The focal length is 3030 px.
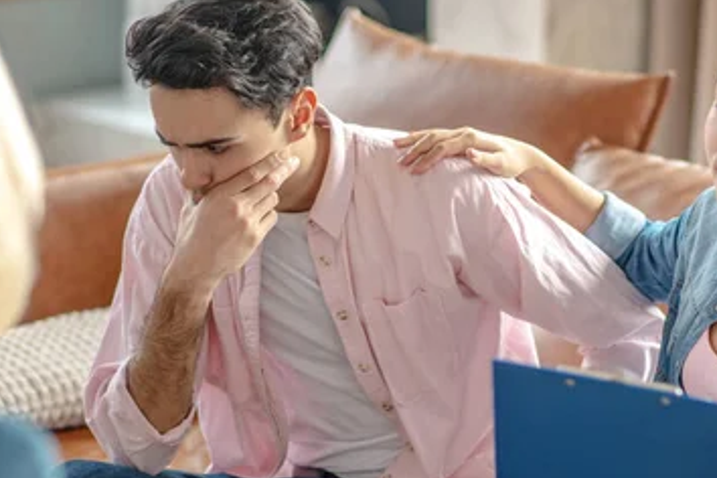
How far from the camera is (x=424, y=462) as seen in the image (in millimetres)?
3522

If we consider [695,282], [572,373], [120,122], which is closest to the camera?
[572,373]

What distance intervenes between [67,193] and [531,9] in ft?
4.69

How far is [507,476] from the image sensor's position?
2856 mm

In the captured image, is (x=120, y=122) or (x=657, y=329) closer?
(x=657, y=329)

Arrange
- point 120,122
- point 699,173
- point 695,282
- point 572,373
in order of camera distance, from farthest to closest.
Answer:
point 120,122
point 699,173
point 695,282
point 572,373

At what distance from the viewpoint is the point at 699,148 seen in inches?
231

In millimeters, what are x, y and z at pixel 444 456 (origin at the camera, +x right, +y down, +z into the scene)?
(101, 256, 3552)

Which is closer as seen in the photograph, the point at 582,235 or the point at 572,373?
the point at 572,373

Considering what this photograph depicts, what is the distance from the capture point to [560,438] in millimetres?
2757

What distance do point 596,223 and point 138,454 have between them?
600 mm

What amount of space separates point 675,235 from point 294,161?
0.45m

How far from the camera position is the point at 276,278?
11.9ft

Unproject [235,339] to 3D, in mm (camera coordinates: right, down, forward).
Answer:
(-146, 119, 3596)

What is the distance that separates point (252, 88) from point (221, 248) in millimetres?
177

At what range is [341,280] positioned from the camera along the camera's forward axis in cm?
356

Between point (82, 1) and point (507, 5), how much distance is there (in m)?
1.68

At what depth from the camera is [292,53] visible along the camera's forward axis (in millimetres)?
3353

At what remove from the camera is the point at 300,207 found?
11.8ft

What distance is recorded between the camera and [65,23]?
7.31 metres

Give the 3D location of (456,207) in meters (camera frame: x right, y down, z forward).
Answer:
(0.11, -0.04, 3.53)

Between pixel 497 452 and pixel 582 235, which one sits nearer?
pixel 497 452

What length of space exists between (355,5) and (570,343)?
3159mm
